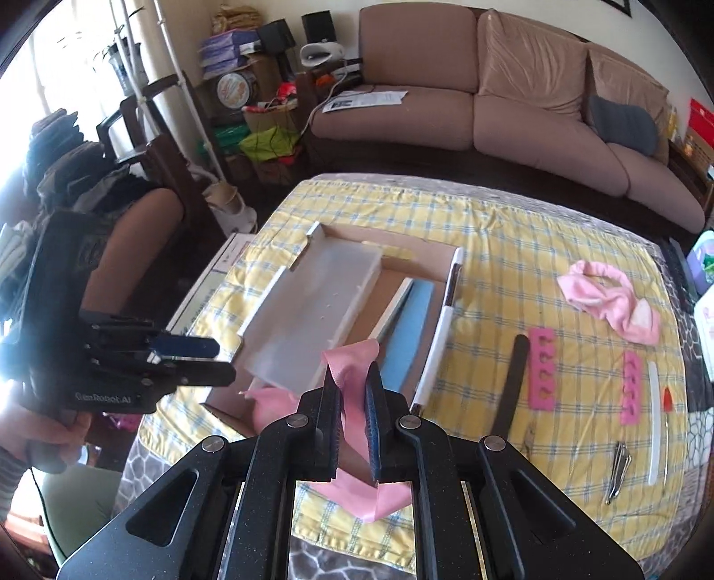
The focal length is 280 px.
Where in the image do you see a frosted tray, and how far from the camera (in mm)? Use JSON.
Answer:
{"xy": [313, 304], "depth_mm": 282}

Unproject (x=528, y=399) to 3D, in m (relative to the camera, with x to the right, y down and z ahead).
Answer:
(0.183, 0.106, 0.225)

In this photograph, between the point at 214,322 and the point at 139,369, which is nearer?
the point at 139,369

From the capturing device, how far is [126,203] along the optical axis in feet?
1.989

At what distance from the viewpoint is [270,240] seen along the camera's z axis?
1.370 ft

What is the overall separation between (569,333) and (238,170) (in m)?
1.628

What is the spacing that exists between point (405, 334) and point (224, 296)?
25.1 cm

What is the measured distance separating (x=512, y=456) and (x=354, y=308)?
22.7cm

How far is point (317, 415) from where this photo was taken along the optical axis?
0.275ft

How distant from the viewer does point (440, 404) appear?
0.239m

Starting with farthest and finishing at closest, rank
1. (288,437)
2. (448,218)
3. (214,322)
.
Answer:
(448,218)
(214,322)
(288,437)

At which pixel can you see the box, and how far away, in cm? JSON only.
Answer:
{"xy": [402, 250], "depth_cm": 31.1}

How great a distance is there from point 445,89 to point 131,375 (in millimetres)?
1446

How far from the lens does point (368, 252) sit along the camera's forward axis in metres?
0.316

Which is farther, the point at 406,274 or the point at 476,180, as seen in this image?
the point at 476,180

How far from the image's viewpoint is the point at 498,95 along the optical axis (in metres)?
0.845

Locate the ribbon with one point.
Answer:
(353,357)

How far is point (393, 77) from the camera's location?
1.046m

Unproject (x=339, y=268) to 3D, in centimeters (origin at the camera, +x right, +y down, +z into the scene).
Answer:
(-1.2, -3.1, 30.5)

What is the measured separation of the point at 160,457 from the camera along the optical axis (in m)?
0.231
